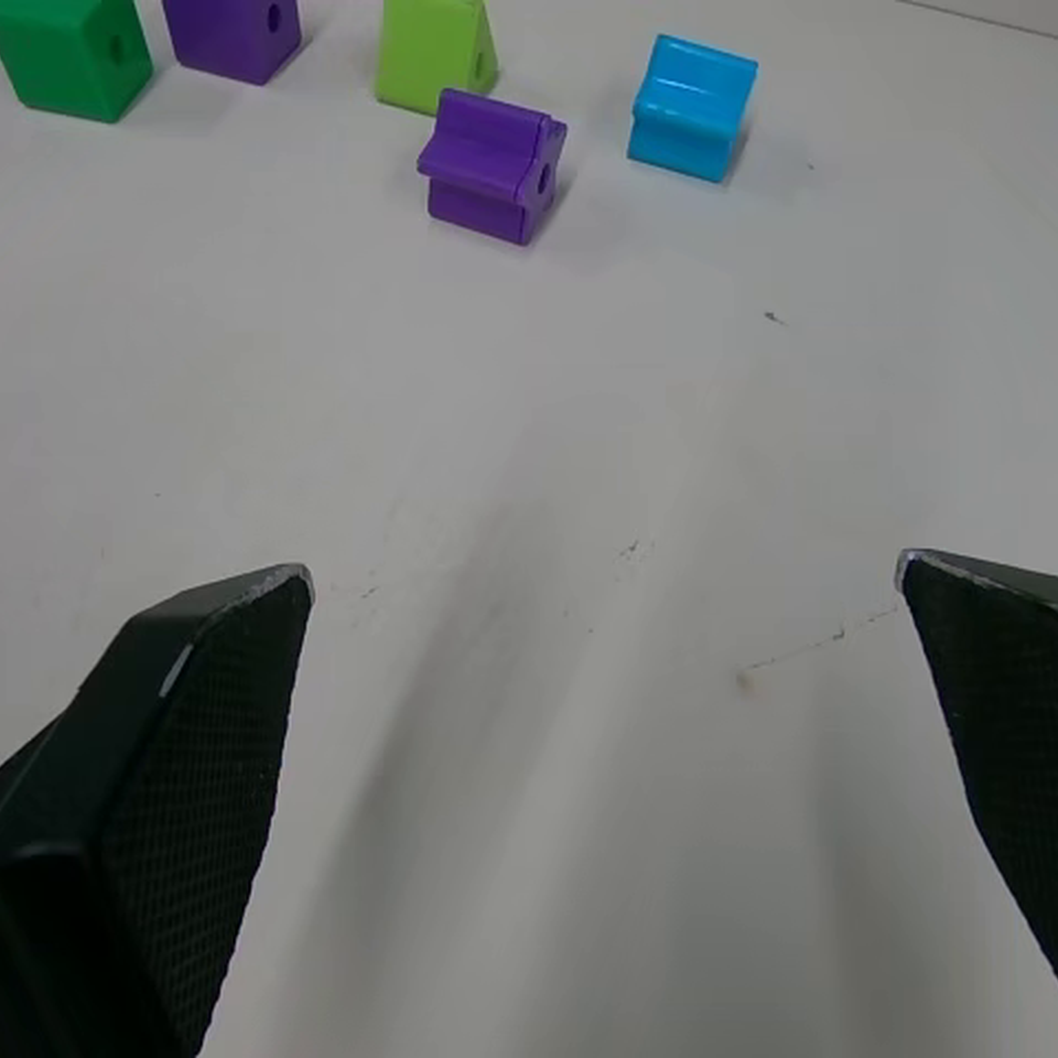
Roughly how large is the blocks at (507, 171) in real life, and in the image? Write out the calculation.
Real size ≈ 3.8 cm
Endpoints: (426, 148), (555, 185)
Apparent size = √((555 - 426)² + (185 - 148)²) = 134 px
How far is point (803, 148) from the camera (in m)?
0.288
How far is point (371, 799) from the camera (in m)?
0.154
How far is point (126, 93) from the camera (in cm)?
26.0
